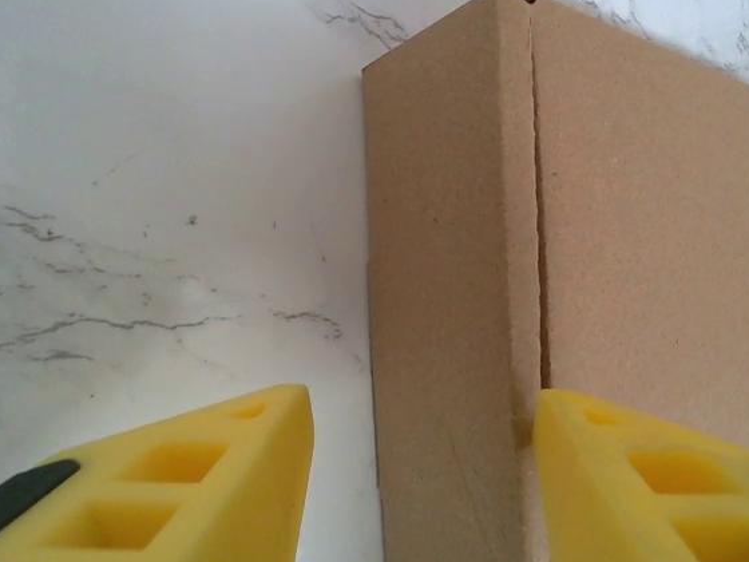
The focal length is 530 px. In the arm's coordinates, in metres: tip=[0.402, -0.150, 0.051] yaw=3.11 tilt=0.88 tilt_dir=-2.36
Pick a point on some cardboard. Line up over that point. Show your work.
Cardboard: at (605, 220)
Spot straight below the gripper: (320, 383)
Error right in the picture ≈ 0.040 m
Error up in the picture ≈ 0.037 m
Picture right, in the arm's axes = (cos(yaw), sin(yaw)) = (cos(3.11), sin(3.11)) = (-1.000, 0.032)
Picture up, in the arm's axes = (-sin(yaw), cos(yaw)) = (-0.032, -1.000)
Move = error right · picture right + error up · picture up = 0.040 · (-1.000, 0.032) + 0.037 · (-0.032, -1.000) = (-0.041, -0.036) m
Goal = tip + move = (0.402, -0.150) + (-0.041, -0.036) = (0.361, -0.186) m
Distance to move = √((-0.041)² + (-0.036)²) = 0.055 m
Lined up before the move (within 0.02 m)? 0.055 ≥ 0.02, so no
